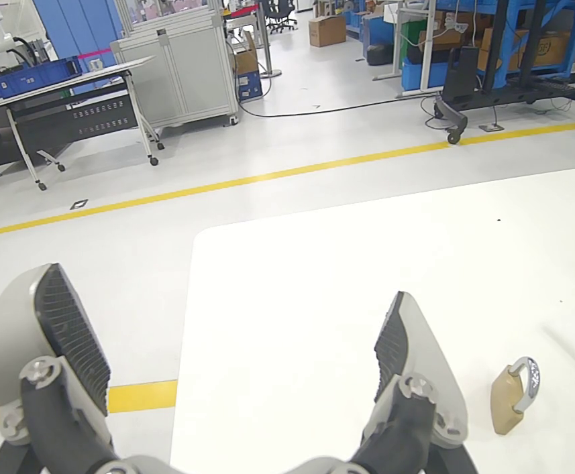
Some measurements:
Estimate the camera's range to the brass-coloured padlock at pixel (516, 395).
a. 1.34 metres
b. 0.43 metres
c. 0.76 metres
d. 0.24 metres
d. 0.24 metres

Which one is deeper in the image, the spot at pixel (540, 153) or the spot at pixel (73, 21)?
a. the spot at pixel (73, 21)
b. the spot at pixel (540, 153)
a. the spot at pixel (73, 21)

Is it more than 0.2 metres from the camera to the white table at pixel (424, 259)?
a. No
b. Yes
b. Yes

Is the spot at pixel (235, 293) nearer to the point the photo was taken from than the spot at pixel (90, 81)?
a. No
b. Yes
b. Yes

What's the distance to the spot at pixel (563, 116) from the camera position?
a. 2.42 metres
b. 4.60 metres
a. 2.42 metres

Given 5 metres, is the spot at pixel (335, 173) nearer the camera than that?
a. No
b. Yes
b. Yes

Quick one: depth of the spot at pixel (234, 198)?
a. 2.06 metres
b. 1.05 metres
a. 2.06 metres

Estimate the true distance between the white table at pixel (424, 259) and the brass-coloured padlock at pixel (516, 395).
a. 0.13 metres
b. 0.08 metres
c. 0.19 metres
c. 0.19 metres

